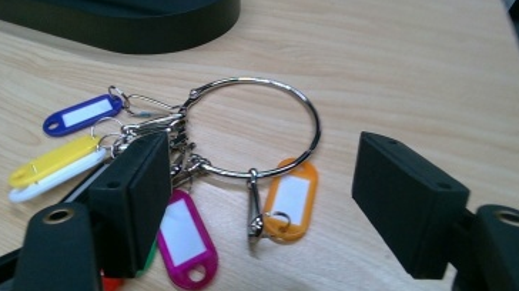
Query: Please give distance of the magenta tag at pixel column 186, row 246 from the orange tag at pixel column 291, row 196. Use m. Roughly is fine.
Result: 0.06 m
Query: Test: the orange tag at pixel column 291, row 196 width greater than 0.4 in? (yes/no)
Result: yes
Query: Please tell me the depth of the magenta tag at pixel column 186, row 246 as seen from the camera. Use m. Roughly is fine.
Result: 0.13 m
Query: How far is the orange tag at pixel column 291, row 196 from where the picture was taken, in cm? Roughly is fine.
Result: 15 cm
